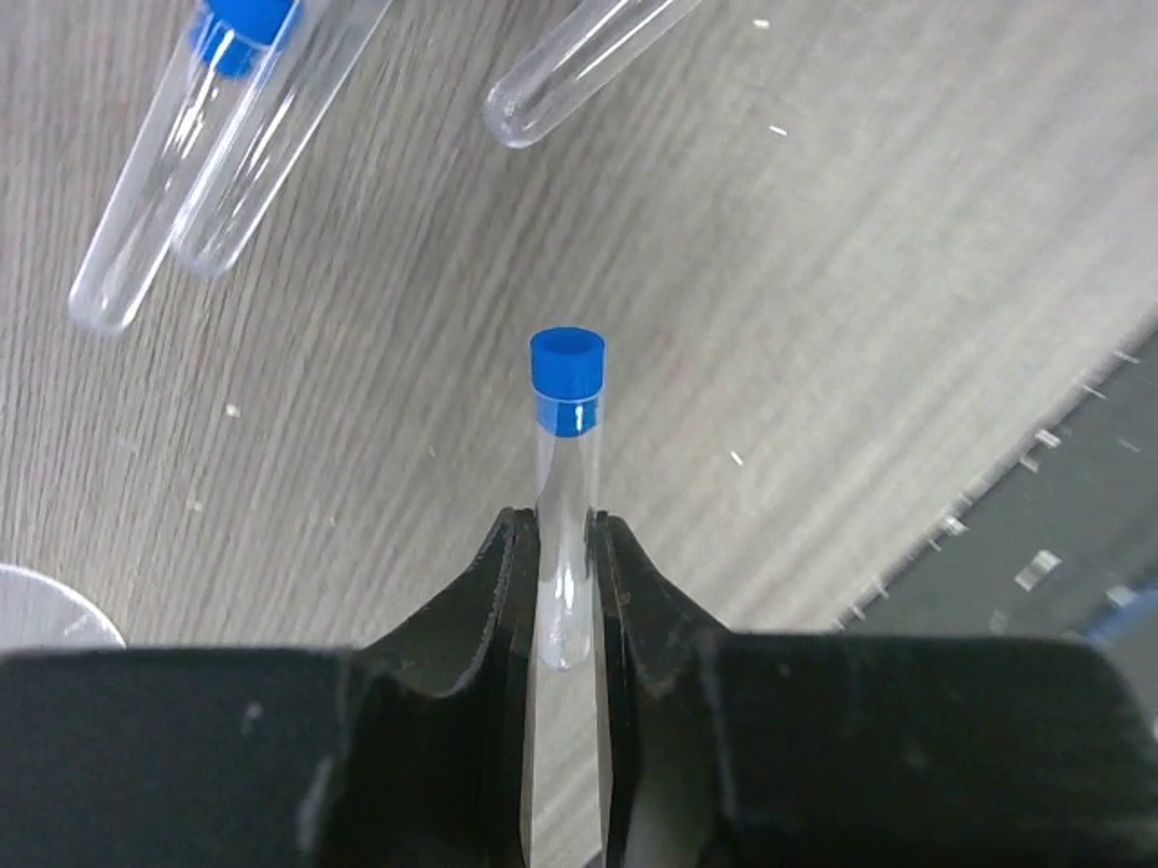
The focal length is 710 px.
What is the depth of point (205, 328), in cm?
16.3
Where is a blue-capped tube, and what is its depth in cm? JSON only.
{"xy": [569, 357], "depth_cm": 11.9}
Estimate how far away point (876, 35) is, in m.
0.127
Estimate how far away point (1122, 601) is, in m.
0.194
